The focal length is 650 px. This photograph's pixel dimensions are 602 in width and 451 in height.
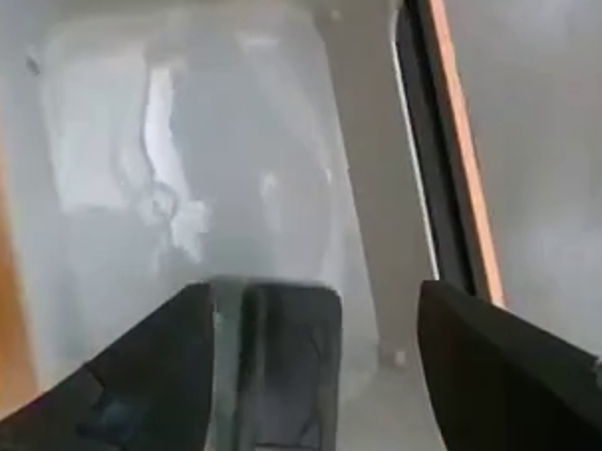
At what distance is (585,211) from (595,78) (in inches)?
10.63

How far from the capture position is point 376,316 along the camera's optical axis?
0.282 metres

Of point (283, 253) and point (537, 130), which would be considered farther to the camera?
point (537, 130)

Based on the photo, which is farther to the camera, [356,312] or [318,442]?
[356,312]

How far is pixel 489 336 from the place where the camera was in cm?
8.6

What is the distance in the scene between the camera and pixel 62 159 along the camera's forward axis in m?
0.252

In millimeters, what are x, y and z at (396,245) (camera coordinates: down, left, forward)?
(8, -37, 258)

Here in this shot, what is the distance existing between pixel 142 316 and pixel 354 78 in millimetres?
131

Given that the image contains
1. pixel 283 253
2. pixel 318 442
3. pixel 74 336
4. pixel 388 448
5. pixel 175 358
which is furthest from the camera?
pixel 283 253

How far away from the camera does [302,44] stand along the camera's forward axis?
281mm

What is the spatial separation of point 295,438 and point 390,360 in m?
0.085

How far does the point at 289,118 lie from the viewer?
27.9cm

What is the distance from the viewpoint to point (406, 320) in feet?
0.851

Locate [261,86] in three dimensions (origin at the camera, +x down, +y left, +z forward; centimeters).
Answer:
(-6.0, 1.8, 27.6)

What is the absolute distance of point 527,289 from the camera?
127.8 cm

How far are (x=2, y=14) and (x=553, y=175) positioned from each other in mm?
1254

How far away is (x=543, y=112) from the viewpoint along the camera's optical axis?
4.257 feet
